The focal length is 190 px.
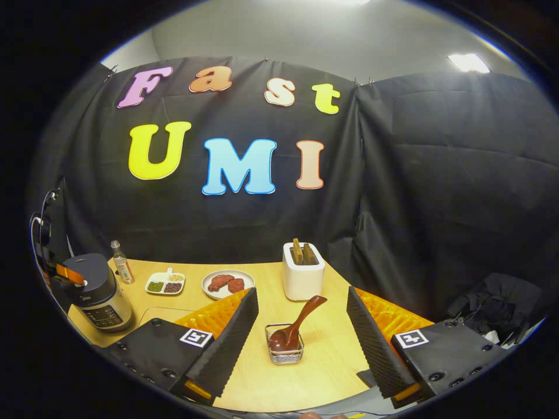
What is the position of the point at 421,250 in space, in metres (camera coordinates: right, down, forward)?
(0.702, 0.233, 0.717)

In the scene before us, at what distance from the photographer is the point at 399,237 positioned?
2.789 ft

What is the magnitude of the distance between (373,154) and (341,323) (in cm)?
102.2

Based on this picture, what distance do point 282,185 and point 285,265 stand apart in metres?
0.529

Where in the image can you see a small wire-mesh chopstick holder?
(285,355)

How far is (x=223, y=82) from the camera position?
76.1cm

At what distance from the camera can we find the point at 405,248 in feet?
2.647

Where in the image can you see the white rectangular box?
[302,277]

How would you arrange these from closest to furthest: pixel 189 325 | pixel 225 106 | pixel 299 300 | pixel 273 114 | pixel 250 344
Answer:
1. pixel 189 325
2. pixel 250 344
3. pixel 299 300
4. pixel 225 106
5. pixel 273 114

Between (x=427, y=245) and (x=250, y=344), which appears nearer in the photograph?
(x=250, y=344)

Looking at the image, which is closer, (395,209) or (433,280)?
(433,280)

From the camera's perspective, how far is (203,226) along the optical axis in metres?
0.877

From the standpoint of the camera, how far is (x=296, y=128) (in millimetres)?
967

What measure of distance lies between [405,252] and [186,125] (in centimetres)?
134.5

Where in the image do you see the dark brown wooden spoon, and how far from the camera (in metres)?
(298,322), 0.336 metres

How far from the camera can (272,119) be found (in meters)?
0.910

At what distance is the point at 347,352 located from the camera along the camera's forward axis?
0.309 meters

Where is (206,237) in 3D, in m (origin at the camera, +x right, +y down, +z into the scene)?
(-0.374, 0.154, 0.890)

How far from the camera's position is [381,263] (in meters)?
0.904

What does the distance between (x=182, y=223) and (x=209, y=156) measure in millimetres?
388
